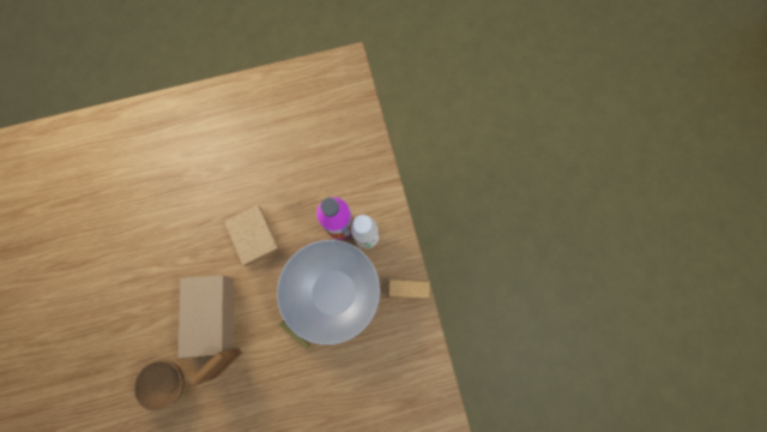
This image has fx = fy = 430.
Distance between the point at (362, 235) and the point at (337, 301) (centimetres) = 15.8
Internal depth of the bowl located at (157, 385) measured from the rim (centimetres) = 3.8
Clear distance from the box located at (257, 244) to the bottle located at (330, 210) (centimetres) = 9.8
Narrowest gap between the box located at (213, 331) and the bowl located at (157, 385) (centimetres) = 1.9
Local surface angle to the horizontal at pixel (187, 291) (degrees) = 0
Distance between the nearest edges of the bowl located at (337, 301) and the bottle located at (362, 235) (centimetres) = 1.2
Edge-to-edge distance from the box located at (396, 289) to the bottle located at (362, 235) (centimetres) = 7.4
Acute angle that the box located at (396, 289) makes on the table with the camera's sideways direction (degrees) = 3
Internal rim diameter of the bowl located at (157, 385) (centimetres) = 8.1
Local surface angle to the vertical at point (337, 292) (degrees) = 90
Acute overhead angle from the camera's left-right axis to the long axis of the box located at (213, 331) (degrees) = 86
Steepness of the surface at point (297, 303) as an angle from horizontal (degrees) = 44
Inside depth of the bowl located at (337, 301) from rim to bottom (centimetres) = 7.0
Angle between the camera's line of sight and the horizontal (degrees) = 77
